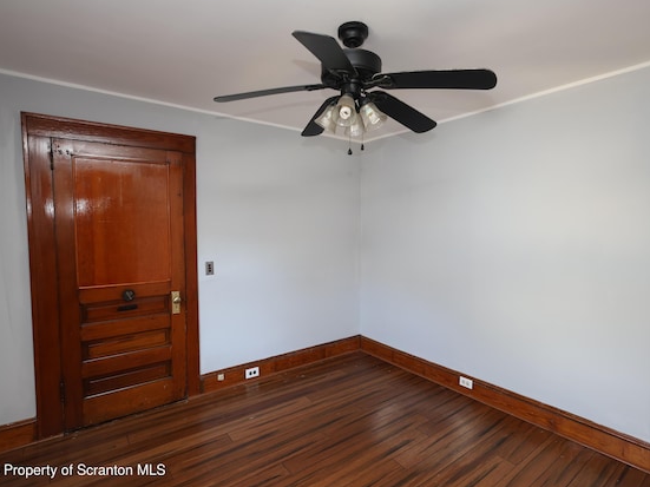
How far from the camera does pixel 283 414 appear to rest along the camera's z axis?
273 centimetres

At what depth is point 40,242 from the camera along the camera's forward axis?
7.74 ft

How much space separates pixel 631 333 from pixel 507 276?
80cm

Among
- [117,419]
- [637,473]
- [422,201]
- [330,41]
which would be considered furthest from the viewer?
[422,201]

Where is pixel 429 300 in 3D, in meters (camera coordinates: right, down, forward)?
(1.00, 0.53, 3.25)

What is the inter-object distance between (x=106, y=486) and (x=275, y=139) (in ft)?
9.24

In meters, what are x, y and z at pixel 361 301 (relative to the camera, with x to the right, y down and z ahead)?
(0.43, 0.67, 4.04)

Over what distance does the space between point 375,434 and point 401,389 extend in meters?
0.72

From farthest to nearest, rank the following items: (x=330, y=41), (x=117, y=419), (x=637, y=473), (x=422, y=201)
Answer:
(x=422, y=201) > (x=117, y=419) > (x=637, y=473) > (x=330, y=41)

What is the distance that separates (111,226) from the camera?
8.53ft

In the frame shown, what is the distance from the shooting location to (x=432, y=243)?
320cm

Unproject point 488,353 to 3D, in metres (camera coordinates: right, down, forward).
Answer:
(1.34, 0.90, 2.81)

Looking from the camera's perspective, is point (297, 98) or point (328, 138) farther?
point (328, 138)

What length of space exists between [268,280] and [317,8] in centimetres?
237

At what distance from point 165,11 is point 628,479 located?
3480mm

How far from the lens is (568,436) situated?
236 centimetres

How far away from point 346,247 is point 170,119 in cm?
210

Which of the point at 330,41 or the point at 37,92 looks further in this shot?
the point at 37,92

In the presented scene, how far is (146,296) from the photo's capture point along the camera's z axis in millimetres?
2764

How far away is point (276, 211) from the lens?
337 cm

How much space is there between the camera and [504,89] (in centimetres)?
237

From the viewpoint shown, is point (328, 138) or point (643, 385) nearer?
point (643, 385)

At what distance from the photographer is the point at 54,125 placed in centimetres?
237
